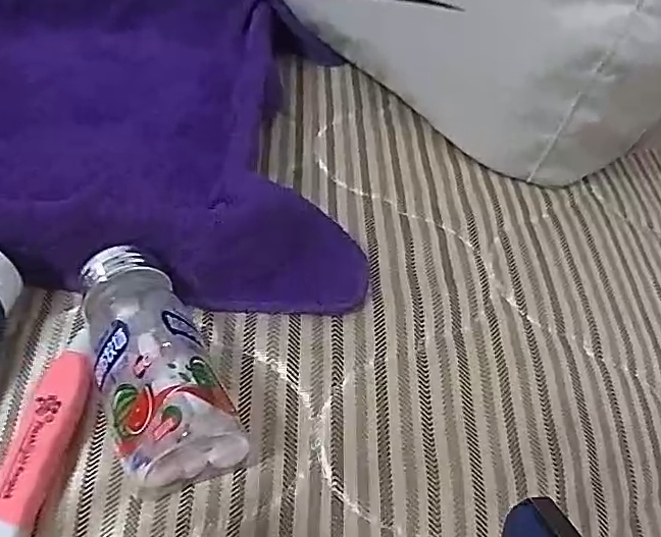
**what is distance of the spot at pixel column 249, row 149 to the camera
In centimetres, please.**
~24.1 cm.

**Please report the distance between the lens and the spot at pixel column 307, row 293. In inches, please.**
~9.0 in.

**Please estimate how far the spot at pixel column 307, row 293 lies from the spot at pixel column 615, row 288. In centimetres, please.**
~14.6 cm.

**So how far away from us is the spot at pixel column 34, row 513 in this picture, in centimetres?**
~16.1 cm.

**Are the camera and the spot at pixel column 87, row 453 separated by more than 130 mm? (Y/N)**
Y.

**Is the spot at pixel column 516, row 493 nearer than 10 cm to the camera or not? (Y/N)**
N.

